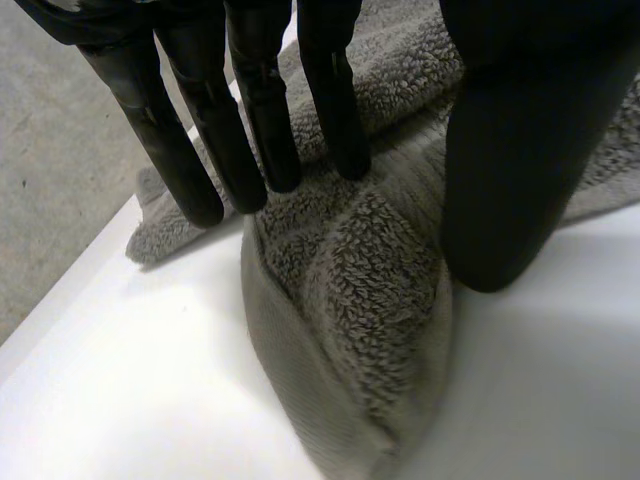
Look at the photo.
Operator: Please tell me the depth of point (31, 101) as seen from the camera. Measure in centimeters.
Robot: around 46.4cm
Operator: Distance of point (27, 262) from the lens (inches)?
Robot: around 18.6in
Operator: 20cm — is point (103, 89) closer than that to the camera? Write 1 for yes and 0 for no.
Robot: 0
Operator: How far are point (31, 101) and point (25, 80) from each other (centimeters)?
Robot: around 2.4cm
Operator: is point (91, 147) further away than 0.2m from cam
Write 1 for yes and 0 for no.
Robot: 1
